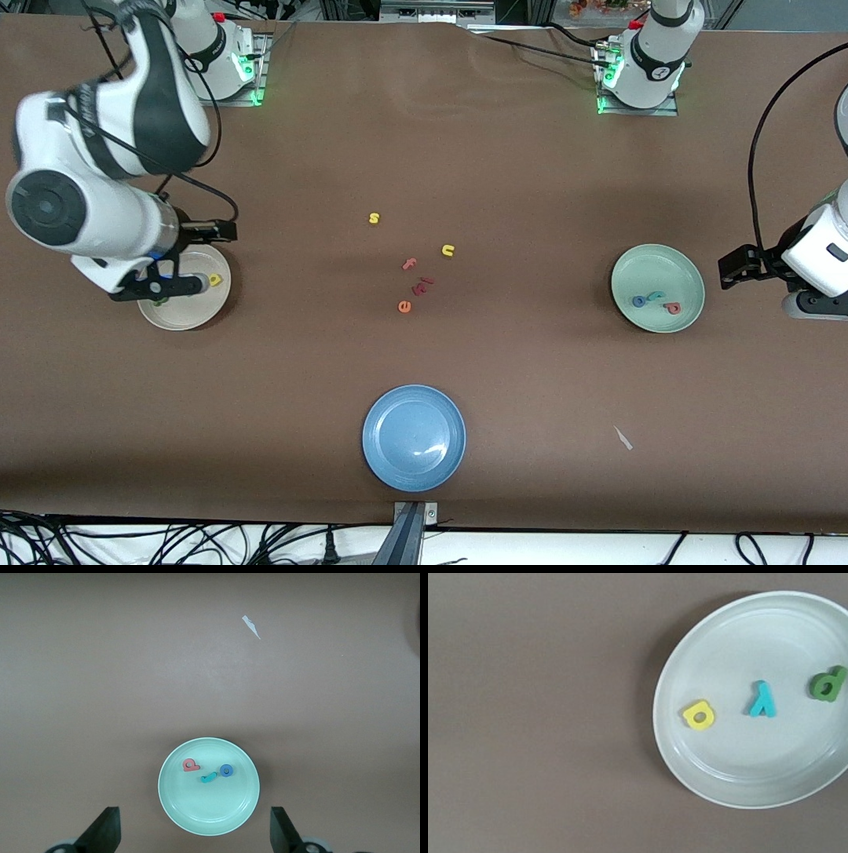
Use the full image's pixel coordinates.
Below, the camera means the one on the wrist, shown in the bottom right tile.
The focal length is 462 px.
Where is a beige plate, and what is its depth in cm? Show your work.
Pixel: (708, 770)
Edges: (769, 592), (769, 807)
Apparent span = 807 − 592 = 215 px
Actual span ≈ 19.7 cm
Depth = focal length × actual span / apparent span = 462 × 19.7 / 215 = 42.3 cm
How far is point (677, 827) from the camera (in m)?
0.48
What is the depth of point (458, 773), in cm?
45.2
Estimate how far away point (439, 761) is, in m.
0.45
